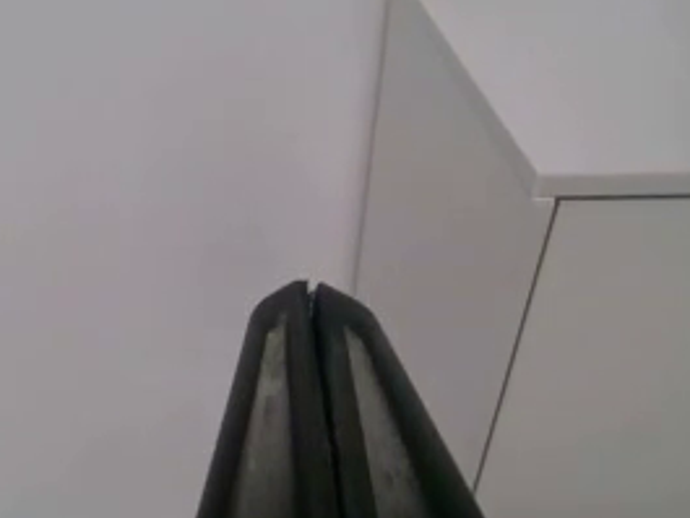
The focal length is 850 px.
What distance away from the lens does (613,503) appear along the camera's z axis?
41.7 centimetres

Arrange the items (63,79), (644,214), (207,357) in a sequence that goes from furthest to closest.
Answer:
(207,357)
(63,79)
(644,214)

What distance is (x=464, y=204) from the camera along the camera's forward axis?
40.0 centimetres

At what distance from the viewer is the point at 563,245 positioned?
0.320m

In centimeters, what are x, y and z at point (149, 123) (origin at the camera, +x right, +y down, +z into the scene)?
(-12.8, -8.7, 55.6)

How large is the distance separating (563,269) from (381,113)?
25.2 cm

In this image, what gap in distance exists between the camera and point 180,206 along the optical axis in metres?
0.590

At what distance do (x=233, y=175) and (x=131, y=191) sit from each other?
70 mm

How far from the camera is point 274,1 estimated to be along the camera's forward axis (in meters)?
0.529

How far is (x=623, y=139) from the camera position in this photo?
0.333 metres

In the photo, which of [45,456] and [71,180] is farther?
[45,456]

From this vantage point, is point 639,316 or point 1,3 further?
point 1,3

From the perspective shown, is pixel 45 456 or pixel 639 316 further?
pixel 45 456

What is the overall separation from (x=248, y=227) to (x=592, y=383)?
12.06 inches

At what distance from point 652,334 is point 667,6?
0.200 meters

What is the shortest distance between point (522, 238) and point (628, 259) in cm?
3.8

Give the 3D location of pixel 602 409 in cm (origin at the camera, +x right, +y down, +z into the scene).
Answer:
(10.8, 6.5, 37.5)

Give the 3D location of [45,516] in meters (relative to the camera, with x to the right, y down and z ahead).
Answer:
(-0.276, 0.237, 0.747)

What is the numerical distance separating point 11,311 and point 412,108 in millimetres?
334

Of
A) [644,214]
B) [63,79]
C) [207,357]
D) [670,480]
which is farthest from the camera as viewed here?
[207,357]

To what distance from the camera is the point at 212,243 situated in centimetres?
61.1

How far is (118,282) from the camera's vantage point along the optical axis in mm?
616

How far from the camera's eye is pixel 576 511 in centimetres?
41.7
